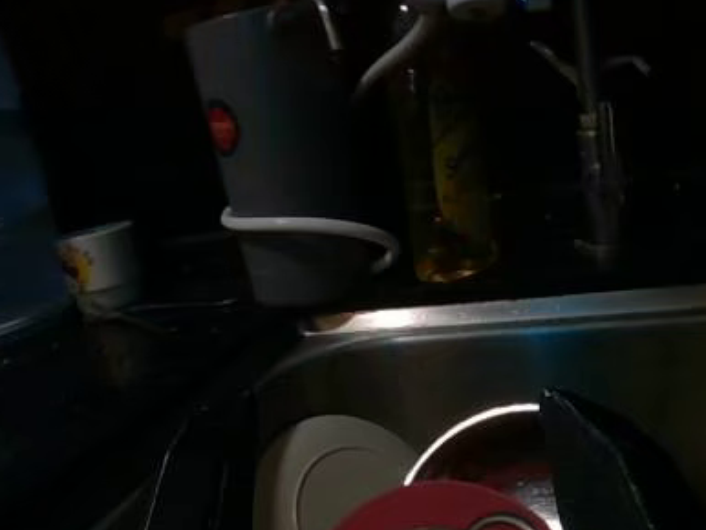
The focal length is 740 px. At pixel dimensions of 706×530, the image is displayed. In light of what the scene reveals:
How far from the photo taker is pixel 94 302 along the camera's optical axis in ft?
2.414

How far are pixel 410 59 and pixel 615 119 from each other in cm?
15.1

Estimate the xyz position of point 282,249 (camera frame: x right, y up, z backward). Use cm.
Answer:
(-5.7, 1.2, -60.1)

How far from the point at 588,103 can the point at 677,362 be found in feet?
0.637

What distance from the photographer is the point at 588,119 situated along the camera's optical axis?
54.3 cm

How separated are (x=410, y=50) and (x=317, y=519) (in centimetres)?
33.1

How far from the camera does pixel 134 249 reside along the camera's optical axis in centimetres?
75.4

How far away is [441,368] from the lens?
55.7 cm

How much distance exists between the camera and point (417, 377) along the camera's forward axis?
563mm

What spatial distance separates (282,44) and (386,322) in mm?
226

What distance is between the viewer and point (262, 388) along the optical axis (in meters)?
0.549

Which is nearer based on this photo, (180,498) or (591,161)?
(180,498)

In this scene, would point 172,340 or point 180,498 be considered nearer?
point 180,498

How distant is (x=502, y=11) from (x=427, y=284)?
9.90 inches

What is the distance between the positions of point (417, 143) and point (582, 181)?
0.126 m

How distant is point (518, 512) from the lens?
1.244ft

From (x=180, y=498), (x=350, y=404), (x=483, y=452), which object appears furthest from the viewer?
(x=350, y=404)

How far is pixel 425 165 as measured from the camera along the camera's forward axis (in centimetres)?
57.1

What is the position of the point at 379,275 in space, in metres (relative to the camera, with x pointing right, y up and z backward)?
(0.023, -0.009, -0.639)

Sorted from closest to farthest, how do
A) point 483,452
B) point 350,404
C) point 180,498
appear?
point 180,498 → point 483,452 → point 350,404

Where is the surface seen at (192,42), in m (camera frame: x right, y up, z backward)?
(-0.125, 0.173, -0.586)

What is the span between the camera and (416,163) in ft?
1.879
